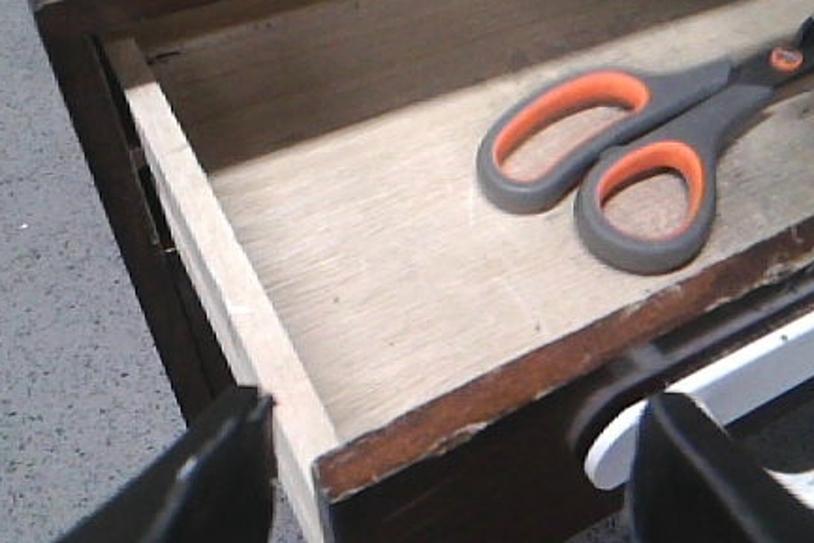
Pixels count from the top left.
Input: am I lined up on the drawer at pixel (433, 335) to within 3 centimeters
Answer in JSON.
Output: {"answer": false}
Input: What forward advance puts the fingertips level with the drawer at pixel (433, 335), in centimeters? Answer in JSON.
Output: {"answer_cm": 13.2}
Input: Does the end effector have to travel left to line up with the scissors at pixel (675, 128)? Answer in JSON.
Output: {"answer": false}
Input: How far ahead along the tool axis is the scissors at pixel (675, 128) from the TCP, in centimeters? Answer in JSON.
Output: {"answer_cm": 19.6}
